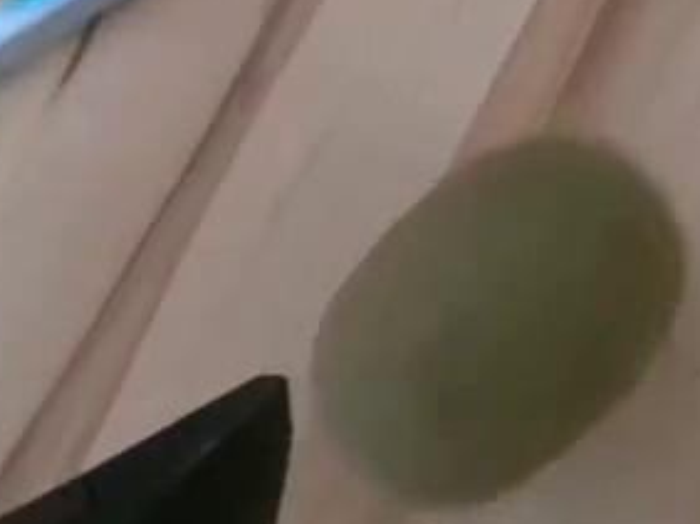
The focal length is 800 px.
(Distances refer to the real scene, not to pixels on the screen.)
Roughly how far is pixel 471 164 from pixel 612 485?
72 millimetres

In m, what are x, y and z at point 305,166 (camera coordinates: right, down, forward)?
(-0.009, -0.021, 0.177)

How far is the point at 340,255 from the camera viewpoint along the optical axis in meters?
0.17

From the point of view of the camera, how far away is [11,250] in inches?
7.63

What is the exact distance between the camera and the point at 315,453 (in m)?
0.17

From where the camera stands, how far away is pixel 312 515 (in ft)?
0.56

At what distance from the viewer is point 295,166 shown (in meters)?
0.18

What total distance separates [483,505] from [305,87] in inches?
3.82

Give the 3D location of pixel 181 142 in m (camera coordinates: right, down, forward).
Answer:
(-0.037, -0.027, 0.185)

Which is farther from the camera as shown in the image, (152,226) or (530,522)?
(152,226)

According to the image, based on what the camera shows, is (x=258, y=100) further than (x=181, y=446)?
Yes

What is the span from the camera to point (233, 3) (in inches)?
7.25

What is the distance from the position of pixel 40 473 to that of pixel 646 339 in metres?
0.14

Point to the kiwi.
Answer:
[500, 317]

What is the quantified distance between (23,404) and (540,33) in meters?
0.14

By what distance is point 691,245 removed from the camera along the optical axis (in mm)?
155

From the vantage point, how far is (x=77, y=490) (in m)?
0.07

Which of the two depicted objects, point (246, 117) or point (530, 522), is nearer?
point (530, 522)
